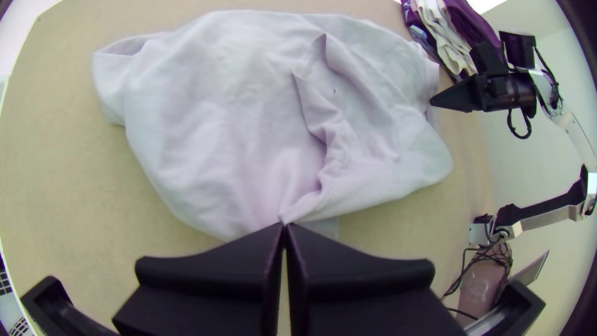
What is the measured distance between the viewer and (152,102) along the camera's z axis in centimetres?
13.2

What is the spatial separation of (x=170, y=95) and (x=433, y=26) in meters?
0.58

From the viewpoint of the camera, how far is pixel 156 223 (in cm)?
17.4

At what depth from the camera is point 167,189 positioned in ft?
0.45

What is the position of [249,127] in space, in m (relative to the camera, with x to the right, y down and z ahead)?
(-0.030, -0.039, 0.182)

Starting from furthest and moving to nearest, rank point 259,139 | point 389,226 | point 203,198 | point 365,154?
point 389,226 > point 365,154 > point 259,139 > point 203,198

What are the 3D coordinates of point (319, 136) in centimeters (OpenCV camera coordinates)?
(3.6, -3.6, 21.1)

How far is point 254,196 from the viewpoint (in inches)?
6.50

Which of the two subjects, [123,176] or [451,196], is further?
[451,196]

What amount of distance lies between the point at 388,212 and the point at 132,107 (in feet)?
1.03

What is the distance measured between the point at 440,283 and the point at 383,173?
1.072 ft

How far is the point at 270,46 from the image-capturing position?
209 mm

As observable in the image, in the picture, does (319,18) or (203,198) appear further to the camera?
(319,18)

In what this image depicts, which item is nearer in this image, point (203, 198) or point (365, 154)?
point (203, 198)

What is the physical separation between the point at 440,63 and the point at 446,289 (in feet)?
1.88

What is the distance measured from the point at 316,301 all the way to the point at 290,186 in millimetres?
143

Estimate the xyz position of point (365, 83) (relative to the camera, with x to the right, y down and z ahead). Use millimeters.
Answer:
(100, -108, 232)

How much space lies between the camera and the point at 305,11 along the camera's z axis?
275 millimetres

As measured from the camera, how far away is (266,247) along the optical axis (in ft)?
0.21

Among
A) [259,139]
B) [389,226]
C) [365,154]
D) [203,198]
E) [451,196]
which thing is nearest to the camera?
[203,198]

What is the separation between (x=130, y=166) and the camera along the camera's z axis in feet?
0.56

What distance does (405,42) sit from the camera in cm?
25.2

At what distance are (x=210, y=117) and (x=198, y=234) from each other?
0.357 feet
